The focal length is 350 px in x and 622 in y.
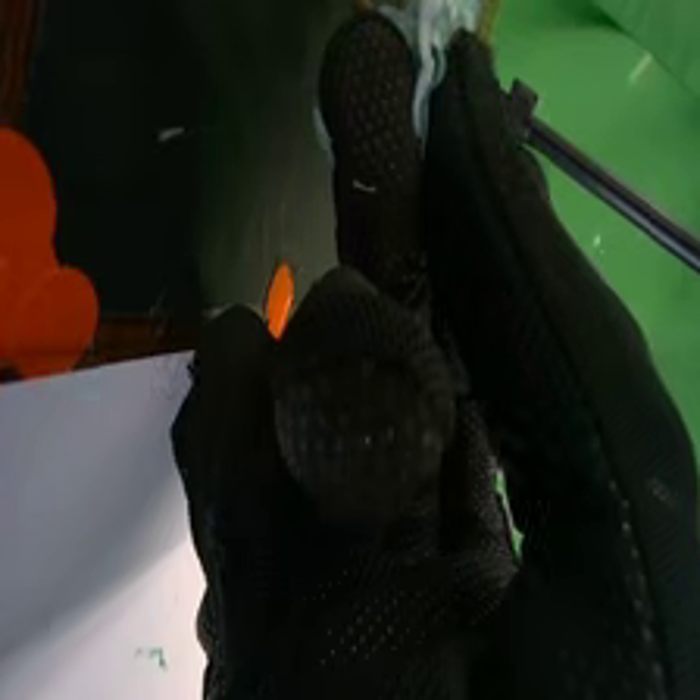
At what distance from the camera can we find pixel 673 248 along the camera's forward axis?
382 millimetres

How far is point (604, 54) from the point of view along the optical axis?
1.055 meters

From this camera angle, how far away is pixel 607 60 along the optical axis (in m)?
1.054

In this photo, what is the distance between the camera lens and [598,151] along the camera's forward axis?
108.4cm

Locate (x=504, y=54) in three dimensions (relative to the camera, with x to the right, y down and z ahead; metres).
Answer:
(0.486, -0.530, 1.127)

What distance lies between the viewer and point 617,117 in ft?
3.488

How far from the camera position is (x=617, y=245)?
109.7 centimetres

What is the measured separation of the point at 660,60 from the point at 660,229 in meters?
0.932

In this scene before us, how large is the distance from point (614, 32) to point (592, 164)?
3.004 ft

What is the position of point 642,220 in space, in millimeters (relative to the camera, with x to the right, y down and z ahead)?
(320, -79, 387)

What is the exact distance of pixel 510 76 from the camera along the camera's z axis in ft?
3.692

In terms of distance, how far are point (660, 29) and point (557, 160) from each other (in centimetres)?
95.6

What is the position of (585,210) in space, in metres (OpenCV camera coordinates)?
(0.739, -0.244, 1.112)

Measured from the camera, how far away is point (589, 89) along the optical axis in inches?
42.24

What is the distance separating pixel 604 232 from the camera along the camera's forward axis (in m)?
1.103
